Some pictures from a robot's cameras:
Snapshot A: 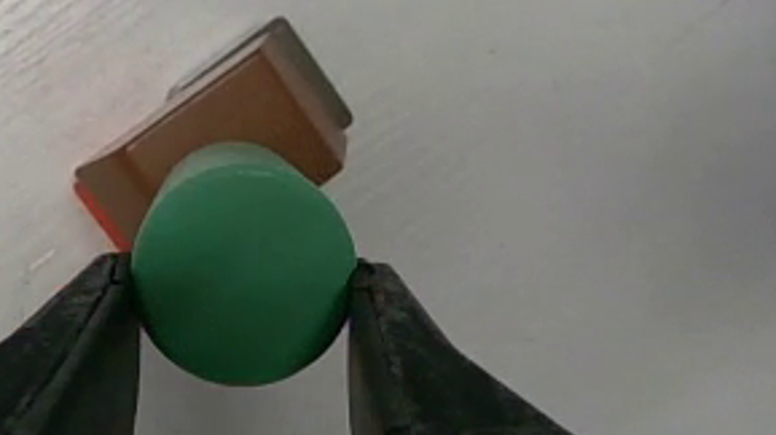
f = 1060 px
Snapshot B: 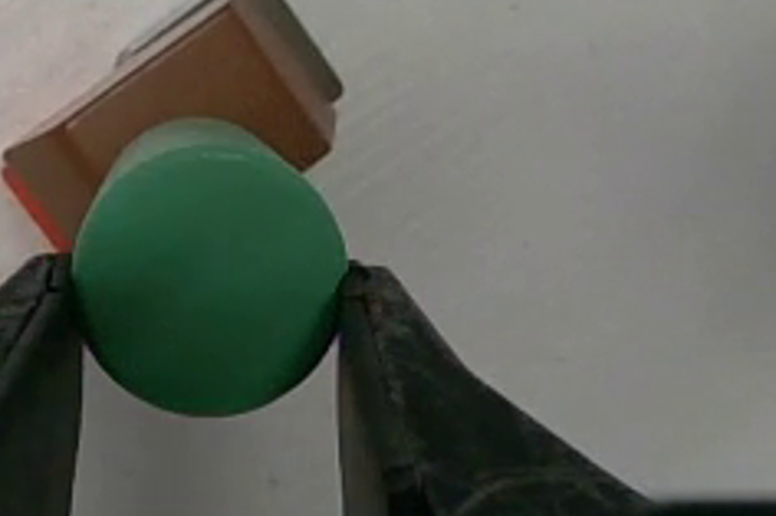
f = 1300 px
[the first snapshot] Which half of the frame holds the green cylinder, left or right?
left
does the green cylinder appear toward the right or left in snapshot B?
left
